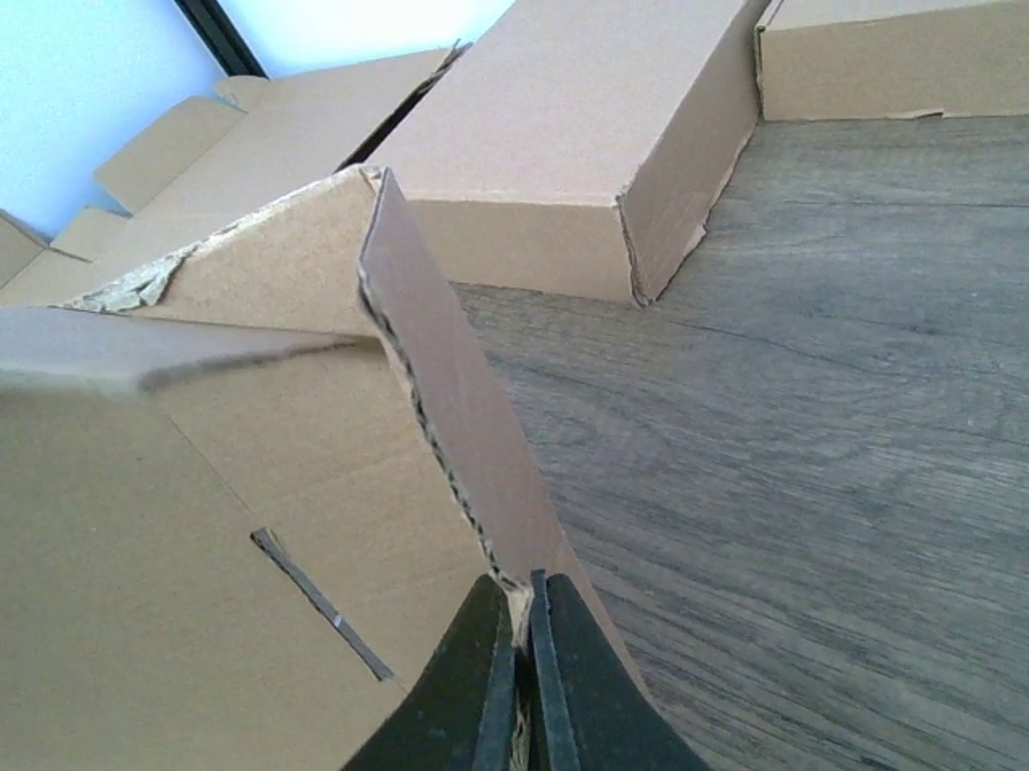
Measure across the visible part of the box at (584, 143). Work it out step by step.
True size ≈ 20.0 cm
Edge pixels: (396, 129), (736, 155)
Apparent size = √((736 - 396)² + (155 - 129)²) = 341 px
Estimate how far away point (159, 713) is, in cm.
16.4
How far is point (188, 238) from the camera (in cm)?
54.0
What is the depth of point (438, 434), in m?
0.094
